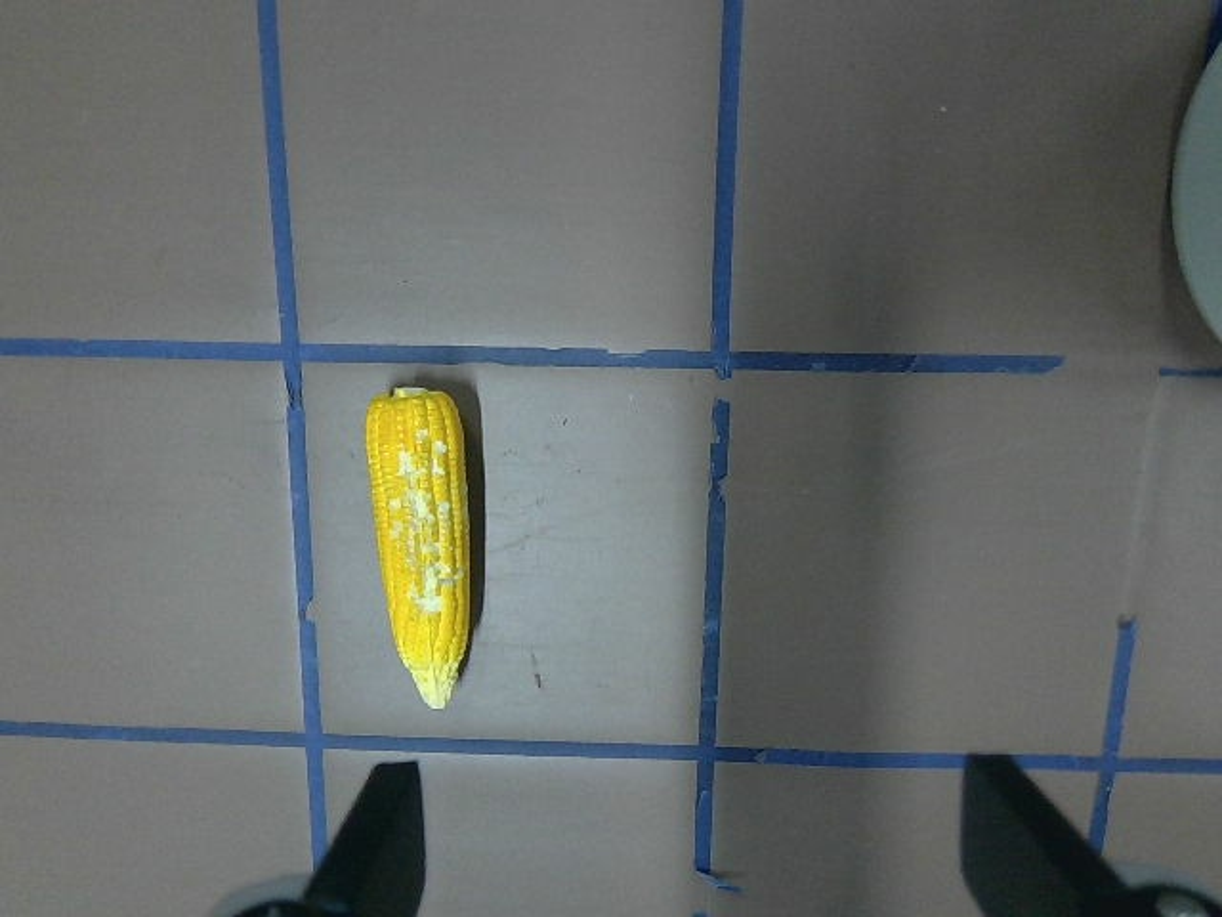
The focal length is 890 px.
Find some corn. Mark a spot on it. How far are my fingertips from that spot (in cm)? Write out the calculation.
Where the fingertips would meet: pixel (684, 779), depth ~ 16.0 cm
Corn: pixel (413, 428), depth ~ 44.9 cm
Forward = object depth - fingertip depth = 44.9 - 16.0 = 28.9 cm
Right of the fingertips ~ -11.5 cm
Down from the fingertips ~ -7.4 cm
Total distance = sqrt(forward**2 + right**2 + down**2) = sqrt(28.9**2 + (-11.5)**2 + (-7.4)**2) = 32.0 cm
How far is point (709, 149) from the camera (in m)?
0.459
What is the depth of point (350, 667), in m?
0.530
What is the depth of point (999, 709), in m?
0.522
